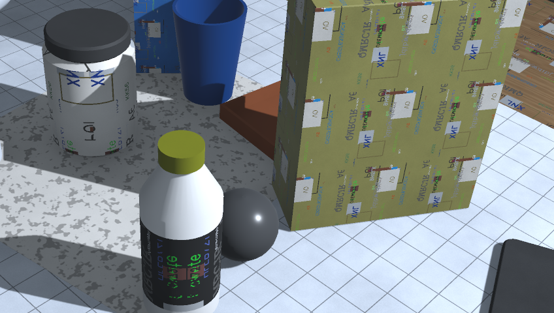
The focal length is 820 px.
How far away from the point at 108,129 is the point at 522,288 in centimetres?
36.6

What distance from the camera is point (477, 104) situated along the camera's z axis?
64.1 cm

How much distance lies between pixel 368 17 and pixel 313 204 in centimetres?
16.9

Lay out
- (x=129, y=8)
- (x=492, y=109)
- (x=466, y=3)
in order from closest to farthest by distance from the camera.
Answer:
(x=466, y=3), (x=492, y=109), (x=129, y=8)

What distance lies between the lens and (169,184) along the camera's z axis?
52.3cm

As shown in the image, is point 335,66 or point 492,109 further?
point 492,109

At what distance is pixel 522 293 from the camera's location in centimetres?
62.5

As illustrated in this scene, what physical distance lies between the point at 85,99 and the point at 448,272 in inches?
12.99

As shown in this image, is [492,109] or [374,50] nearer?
[374,50]

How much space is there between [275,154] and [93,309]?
0.658 feet

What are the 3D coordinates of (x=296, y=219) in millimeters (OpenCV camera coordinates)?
(16, 51, 666)

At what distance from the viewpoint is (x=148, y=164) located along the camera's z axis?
2.394 feet

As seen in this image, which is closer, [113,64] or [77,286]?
[77,286]

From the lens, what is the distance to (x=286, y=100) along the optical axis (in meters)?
0.643

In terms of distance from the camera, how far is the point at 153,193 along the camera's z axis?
53.0cm

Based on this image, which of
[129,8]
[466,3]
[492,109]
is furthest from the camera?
[129,8]

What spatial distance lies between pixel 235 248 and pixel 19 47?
401mm

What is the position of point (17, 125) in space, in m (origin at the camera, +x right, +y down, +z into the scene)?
(-0.241, -0.029, 0.762)

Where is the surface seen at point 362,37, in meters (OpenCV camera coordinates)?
(0.060, -0.083, 0.573)

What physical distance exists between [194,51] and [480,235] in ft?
1.010

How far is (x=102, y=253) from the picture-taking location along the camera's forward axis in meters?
0.638

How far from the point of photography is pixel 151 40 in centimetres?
82.4

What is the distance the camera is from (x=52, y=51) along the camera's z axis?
673 millimetres
